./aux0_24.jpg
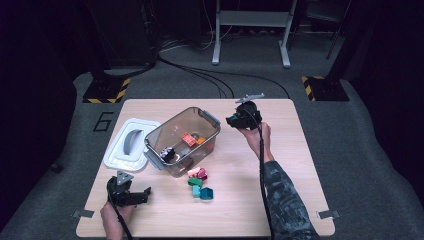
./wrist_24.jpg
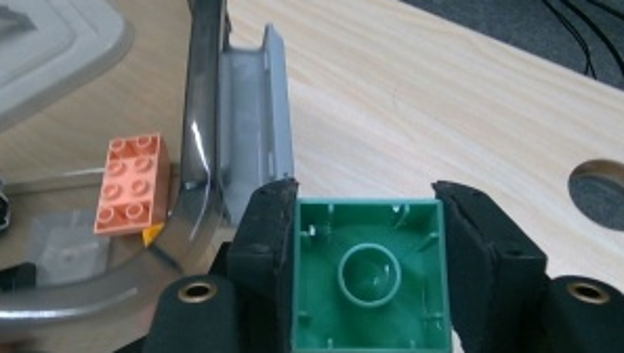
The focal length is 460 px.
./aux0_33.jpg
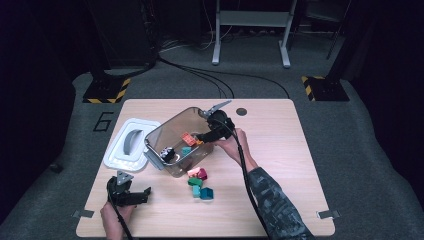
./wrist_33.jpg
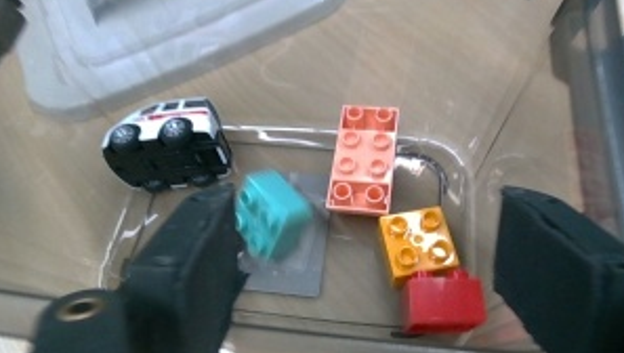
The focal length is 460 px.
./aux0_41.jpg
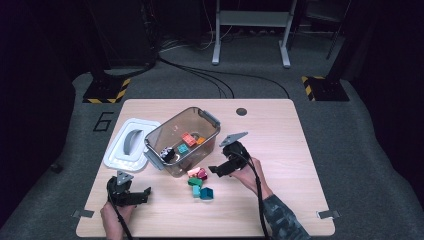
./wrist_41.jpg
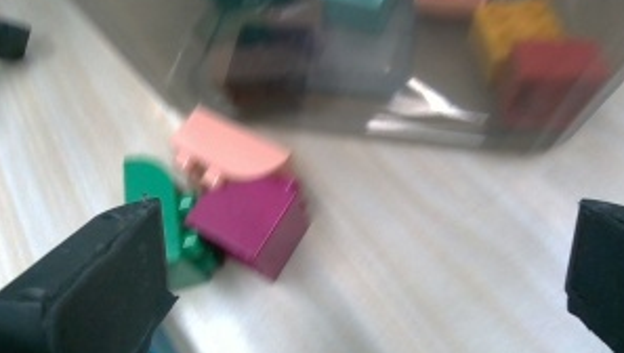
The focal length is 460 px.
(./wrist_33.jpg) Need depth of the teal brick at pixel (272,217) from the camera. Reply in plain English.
Looks like 23.1 cm.

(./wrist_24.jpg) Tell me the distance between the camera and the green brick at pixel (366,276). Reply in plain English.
Somewhere near 9.3 cm.

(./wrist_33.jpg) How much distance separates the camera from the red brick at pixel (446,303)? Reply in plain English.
The red brick at pixel (446,303) sits about 18.8 cm away.

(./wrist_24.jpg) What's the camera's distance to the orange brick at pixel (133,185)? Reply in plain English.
Somewhere near 26.0 cm.

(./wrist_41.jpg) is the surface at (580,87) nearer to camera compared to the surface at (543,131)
yes

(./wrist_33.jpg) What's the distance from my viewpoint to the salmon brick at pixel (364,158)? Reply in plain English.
24.1 cm, roughly.

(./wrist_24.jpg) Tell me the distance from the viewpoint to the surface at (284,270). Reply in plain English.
About 7.7 cm from the camera.

